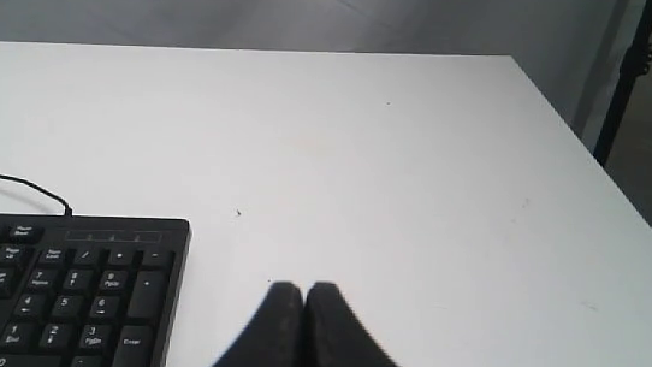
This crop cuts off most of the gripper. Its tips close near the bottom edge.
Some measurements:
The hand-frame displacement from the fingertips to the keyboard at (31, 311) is 0.137 m to the left, 0.094 m down and 0.169 m forward.
